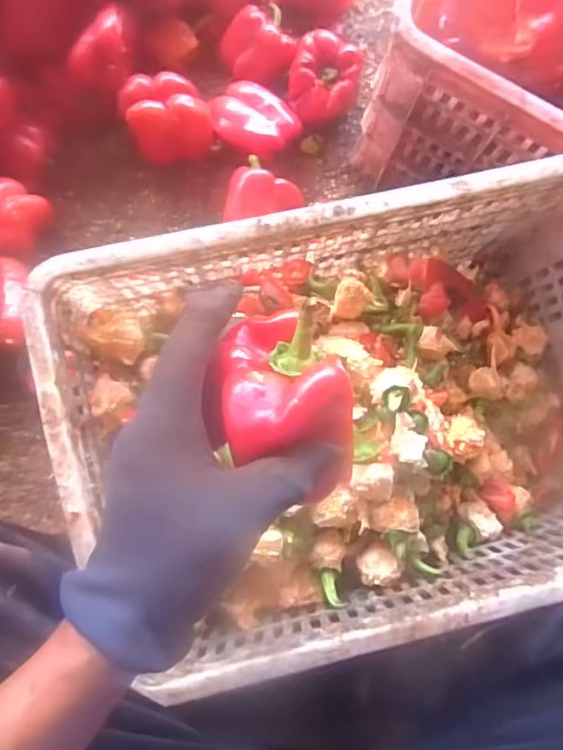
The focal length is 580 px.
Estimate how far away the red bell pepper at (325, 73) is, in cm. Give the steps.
Edge pixels: (317, 29), (317, 129)
Actual size ≈ 12.5 cm
Size in pixels = 129 − 29 = 100 px
Distance = focal length × actual size / size in pixels = 580 × 12.5 / 100 = 72.5 cm
